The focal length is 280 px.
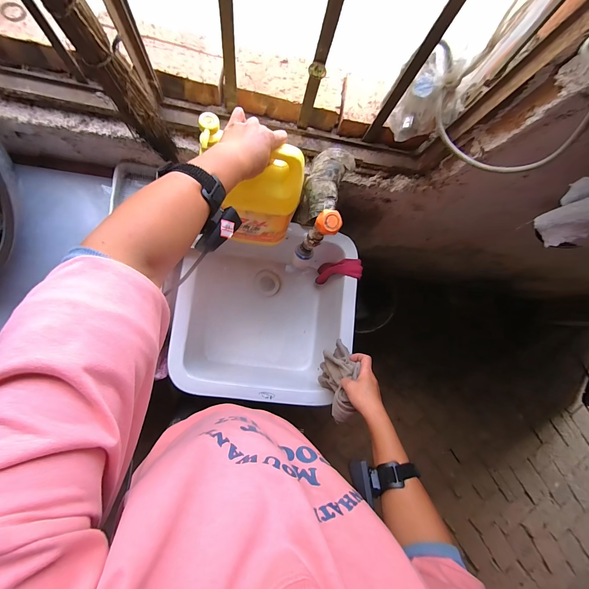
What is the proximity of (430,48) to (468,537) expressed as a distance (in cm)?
202.4

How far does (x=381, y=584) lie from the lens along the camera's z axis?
203mm

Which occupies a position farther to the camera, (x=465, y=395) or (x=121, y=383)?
(x=465, y=395)

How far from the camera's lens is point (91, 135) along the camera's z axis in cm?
56.7

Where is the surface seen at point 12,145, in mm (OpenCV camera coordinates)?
(-606, -316, 593)

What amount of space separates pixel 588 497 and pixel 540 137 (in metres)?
2.147

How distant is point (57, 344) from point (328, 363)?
0.553 m

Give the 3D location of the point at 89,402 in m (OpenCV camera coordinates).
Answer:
(-0.126, 0.067, 0.163)

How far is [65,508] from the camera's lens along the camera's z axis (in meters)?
0.135

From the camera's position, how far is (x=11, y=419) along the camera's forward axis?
140 mm

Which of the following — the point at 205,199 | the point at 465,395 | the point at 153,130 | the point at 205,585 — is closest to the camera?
the point at 205,585

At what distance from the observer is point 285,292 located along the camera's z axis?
901 millimetres

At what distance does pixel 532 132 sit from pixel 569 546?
87.52 inches

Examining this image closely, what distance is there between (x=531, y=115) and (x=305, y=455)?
0.568 meters

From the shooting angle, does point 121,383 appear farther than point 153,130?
No

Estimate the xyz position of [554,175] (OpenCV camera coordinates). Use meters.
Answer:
(0.458, -0.208, 0.527)

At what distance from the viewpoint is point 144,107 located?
0.430 meters

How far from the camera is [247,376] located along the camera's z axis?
741 mm

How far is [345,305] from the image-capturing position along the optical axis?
2.484 ft

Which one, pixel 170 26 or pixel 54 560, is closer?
pixel 54 560

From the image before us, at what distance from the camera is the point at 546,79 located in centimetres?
39.8

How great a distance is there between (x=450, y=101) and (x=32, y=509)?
0.645m

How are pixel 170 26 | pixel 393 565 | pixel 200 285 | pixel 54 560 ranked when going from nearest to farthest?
pixel 54 560, pixel 393 565, pixel 170 26, pixel 200 285
